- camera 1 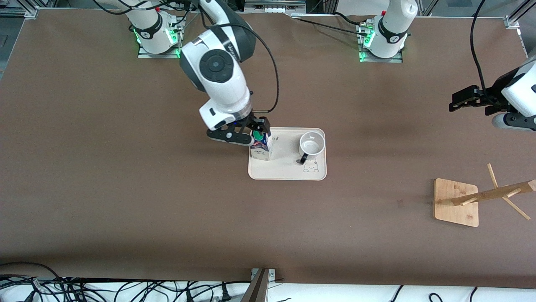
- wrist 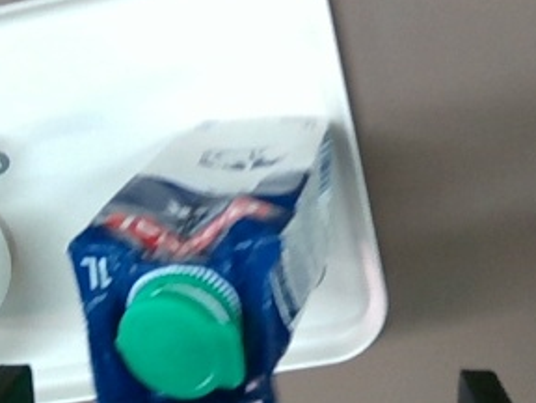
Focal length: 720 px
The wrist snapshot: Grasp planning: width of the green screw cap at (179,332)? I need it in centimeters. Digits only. 3.4
